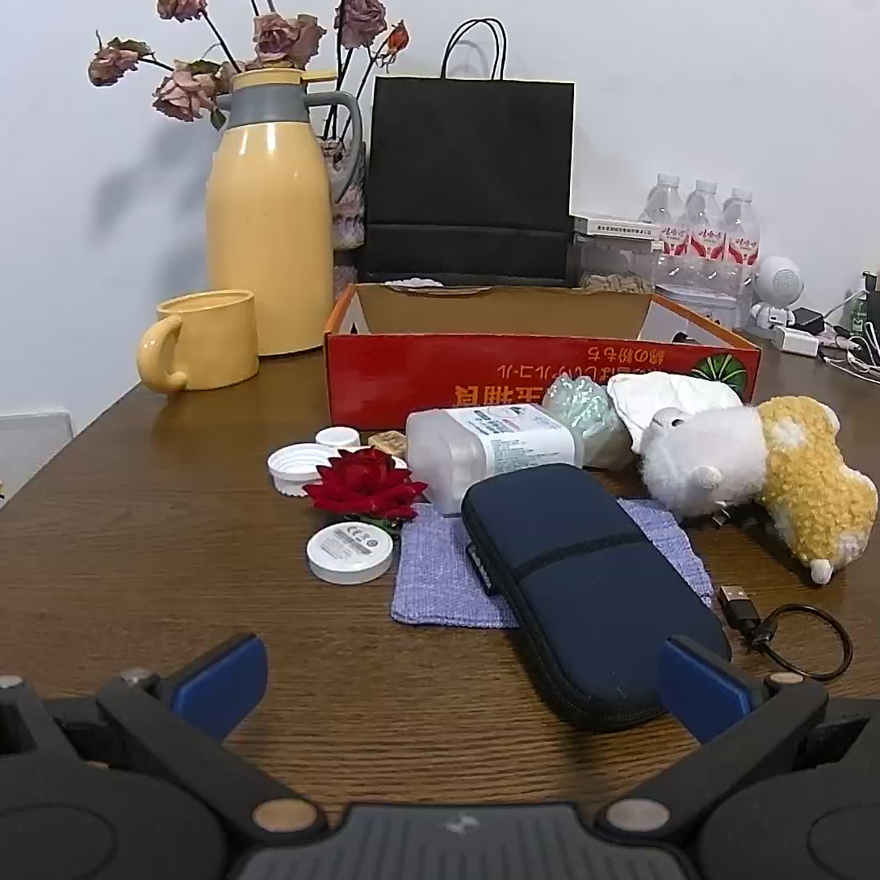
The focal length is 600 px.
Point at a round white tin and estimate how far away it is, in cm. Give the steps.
Pixel: (352, 552)
Edge pixels: (306, 553), (393, 553)
Apparent size = 393 - 306 = 87 px
Actual size ≈ 4.1 cm
Distance from the camera = focal length * actual size / apparent size = 600 * 4.1 / 87 = 28.3 cm
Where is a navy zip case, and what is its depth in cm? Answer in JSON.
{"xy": [576, 602], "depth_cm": 21.9}
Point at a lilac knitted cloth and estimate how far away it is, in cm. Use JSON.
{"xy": [439, 570], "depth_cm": 26.7}
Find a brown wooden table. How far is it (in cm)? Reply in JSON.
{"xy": [124, 562], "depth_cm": 27.1}
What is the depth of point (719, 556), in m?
0.292
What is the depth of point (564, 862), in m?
0.052
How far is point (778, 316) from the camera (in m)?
0.807
